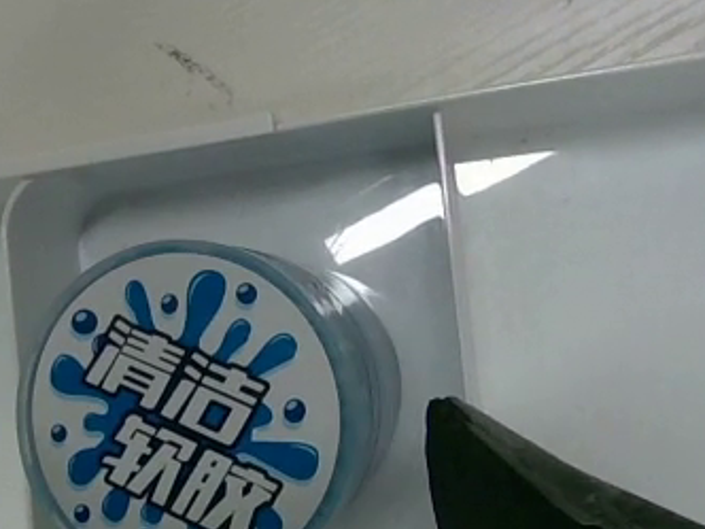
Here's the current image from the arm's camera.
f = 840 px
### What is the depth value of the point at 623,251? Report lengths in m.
Estimated at 0.203 m.

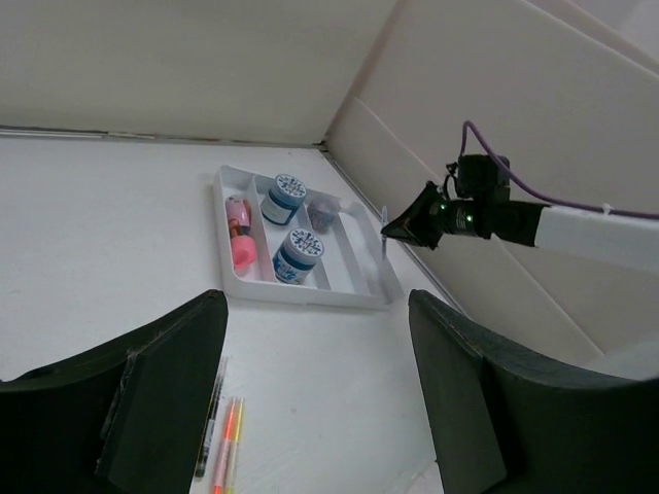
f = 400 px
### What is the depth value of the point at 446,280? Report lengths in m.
Estimated at 0.931 m.

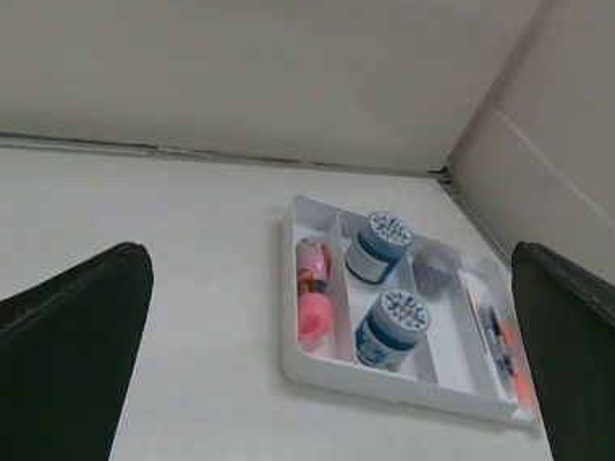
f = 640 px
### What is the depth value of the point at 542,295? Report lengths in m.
Estimated at 0.123 m.

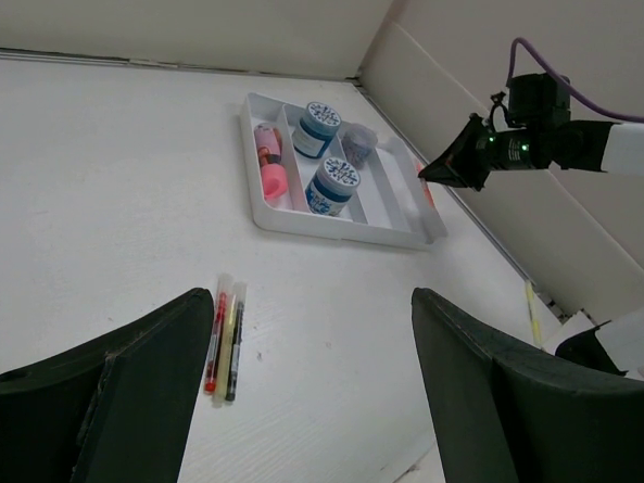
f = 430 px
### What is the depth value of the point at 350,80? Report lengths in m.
Estimated at 1.050 m.

